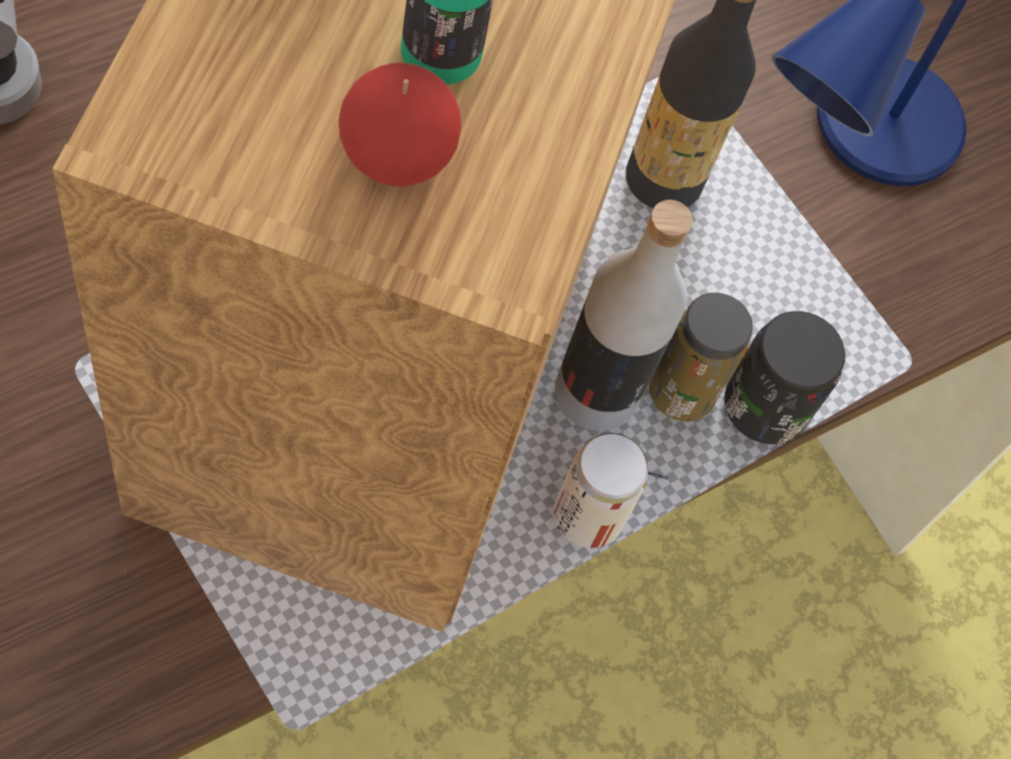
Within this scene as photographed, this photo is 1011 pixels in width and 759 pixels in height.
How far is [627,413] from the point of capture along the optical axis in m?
1.463

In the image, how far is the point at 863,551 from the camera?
2497mm

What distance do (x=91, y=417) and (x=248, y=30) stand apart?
547 mm

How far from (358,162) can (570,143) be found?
0.431 ft

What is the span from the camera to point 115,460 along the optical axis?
4.206ft

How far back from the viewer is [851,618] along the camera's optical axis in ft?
8.037

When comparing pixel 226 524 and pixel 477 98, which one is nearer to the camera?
pixel 477 98

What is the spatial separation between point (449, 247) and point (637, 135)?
0.662m

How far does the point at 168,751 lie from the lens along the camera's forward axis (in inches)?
51.77

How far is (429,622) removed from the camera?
4.508 ft

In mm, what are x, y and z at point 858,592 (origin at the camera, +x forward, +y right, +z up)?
(2468, 514, -310)

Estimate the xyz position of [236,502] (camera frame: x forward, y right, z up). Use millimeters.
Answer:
(1276, -203, -92)

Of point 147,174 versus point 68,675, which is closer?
point 147,174

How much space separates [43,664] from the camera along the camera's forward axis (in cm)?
133.1

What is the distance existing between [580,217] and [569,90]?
0.278 feet

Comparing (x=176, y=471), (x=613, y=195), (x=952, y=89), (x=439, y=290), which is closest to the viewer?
(x=439, y=290)

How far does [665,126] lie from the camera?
147.8 cm
